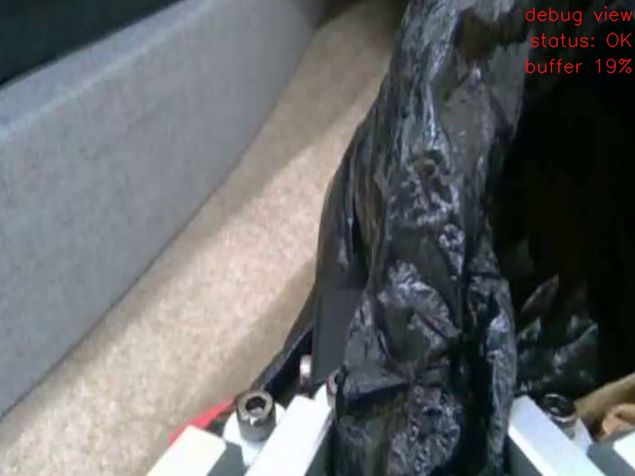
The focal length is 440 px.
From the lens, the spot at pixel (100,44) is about 402 mm away.
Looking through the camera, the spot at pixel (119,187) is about 435 mm away.
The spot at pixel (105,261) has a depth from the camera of 442 mm.
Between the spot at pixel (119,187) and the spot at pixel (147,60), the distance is 94 mm.
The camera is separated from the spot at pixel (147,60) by 429 mm.
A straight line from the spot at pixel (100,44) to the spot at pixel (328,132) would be 337 mm long.
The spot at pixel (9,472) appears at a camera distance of 360 mm.
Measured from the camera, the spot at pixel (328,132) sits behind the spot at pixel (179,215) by 143 mm.
